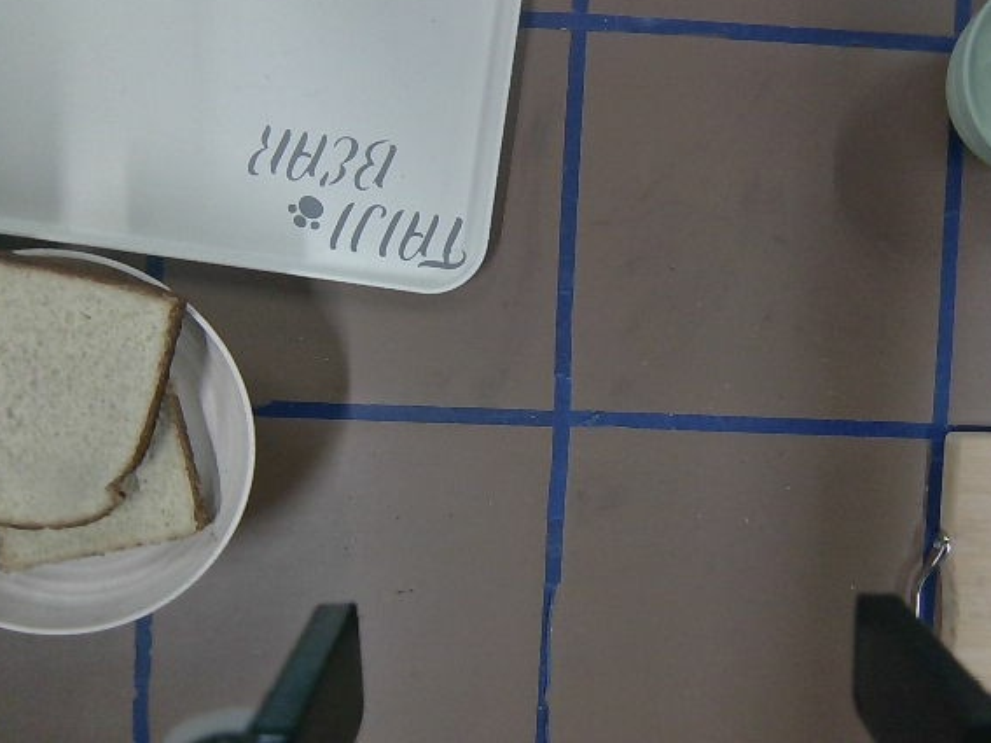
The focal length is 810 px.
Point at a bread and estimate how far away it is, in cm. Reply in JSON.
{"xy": [74, 345], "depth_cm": 40.3}
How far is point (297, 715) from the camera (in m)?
0.110
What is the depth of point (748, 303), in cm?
49.2
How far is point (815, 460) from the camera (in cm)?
49.7
